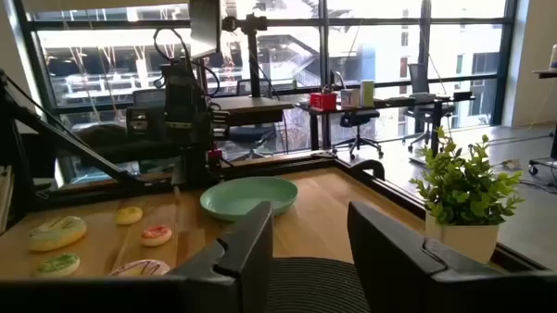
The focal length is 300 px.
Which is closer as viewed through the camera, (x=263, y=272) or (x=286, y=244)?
(x=263, y=272)

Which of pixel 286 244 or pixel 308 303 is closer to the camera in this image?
pixel 308 303

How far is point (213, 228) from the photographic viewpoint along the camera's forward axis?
1.719 feet

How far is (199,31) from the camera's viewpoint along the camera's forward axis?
1244mm

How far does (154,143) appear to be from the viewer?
0.972 metres

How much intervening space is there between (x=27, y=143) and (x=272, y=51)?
9.639 ft

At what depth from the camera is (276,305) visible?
33.2 centimetres

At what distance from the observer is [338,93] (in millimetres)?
2493

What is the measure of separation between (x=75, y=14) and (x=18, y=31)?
1.659ft

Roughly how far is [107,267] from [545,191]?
3.170 metres

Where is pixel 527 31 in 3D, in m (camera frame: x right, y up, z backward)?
(3.192, 1.608, -3.752)

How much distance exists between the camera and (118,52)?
302.5cm

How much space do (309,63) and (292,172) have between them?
288.4 centimetres

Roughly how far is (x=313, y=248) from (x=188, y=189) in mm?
391

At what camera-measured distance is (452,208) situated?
1.161ft

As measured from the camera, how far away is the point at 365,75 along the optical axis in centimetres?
360.9

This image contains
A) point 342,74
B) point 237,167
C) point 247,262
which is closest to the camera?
point 247,262

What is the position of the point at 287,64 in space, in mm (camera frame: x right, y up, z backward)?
(107, 1034, -3384)

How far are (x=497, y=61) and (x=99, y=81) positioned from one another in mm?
4867

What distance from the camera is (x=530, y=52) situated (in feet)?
12.509

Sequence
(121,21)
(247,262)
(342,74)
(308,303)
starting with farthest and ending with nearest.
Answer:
(342,74)
(121,21)
(308,303)
(247,262)

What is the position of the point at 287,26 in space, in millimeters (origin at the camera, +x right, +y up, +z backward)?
(104, 1423, -3296)

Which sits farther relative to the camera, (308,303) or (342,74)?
(342,74)
